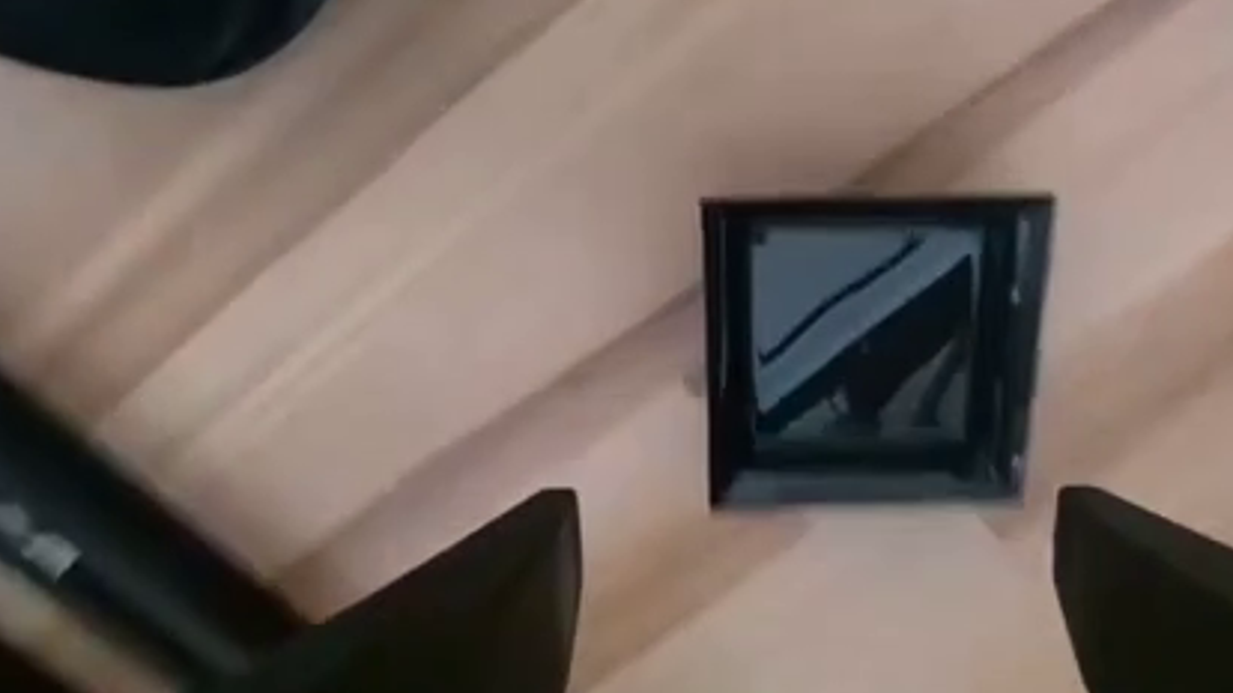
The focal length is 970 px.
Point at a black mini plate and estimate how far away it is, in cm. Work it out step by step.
Location: (873, 297)
Edge pixels: (707, 354), (1038, 350)
Apparent size = √((1038 − 707)² + (354 − 350)²) = 331 px
Physical size ≈ 6.2 cm
Distance = focal length × physical size / apparent size = 970 × 6.2 / 331 = 18.2 cm
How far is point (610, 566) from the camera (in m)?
0.212
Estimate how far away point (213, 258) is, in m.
0.184
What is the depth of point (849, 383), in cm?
18.8
